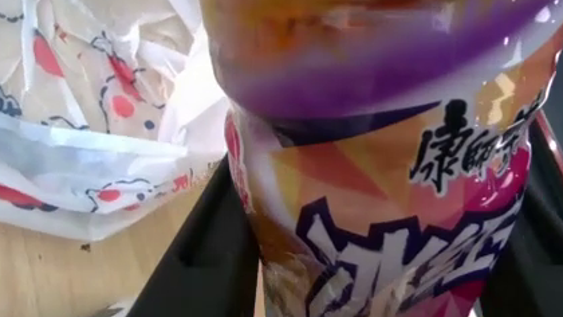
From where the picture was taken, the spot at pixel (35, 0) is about 29.4 cm away.
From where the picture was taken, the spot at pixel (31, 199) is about 20.9 cm away.
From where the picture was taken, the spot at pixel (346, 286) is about 8.0 cm away.
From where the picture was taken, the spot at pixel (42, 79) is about 27.0 cm away.
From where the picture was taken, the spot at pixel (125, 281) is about 27.0 cm away.
